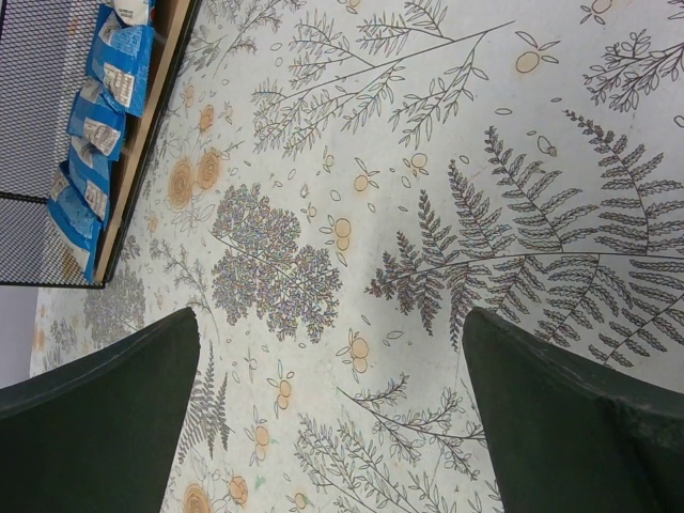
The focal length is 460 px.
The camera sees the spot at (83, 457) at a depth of 0.080 meters.
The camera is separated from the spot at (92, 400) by 0.083 meters.
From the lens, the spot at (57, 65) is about 0.572 meters away.
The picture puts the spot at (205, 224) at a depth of 0.324 meters.
